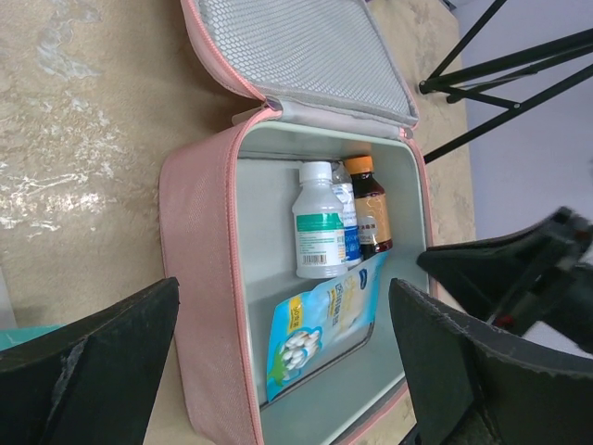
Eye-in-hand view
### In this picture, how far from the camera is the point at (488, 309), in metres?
0.297 m

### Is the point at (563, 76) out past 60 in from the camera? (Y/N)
N

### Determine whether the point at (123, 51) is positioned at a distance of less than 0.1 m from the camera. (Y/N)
N

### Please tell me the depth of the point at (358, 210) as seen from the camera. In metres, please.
0.366 m

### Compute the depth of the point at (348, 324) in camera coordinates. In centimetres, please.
36.9 cm

